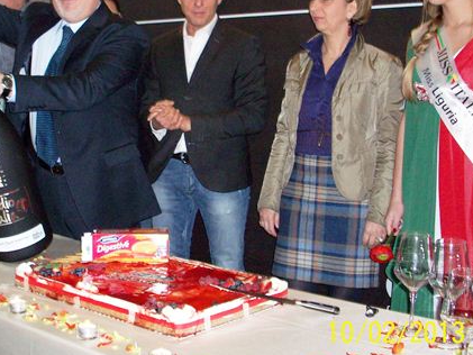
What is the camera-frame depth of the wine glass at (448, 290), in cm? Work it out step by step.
Opposite edges: (454, 239), (439, 348)
Physical size parallel to the image plane ≈ 22.4 cm
Size in the image = √((454 − 439)² + (348 − 239)²) = 110 px
Focal length ≈ 770 px
Depth = focal length × physical size ÷ size in the image = 770 × 22.4 ÷ 110 = 156.8 cm
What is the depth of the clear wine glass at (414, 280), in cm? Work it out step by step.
Opposite edges: (412, 233), (412, 334)
Physical size parallel to the image plane ≈ 21.8 cm
Size in the image = 334 − 233 = 101 px
Depth = focal length × physical size ÷ size in the image = 770 × 21.8 ÷ 101 = 166.2 cm
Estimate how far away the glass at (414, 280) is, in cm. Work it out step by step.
Opposite edges: (412, 233), (412, 334)
Physical size parallel to the image plane ≈ 21.8 cm
Size in the image = 334 − 233 = 101 px
Depth = focal length × physical size ÷ size in the image = 770 × 21.8 ÷ 101 = 166.2 cm
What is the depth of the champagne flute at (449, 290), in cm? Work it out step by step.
Opposite edges: (454, 239), (439, 348)
Physical size parallel to the image plane ≈ 22.4 cm
Size in the image = √((454 − 439)² + (348 − 239)²) = 110 px
Depth = focal length × physical size ÷ size in the image = 770 × 22.4 ÷ 110 = 156.8 cm
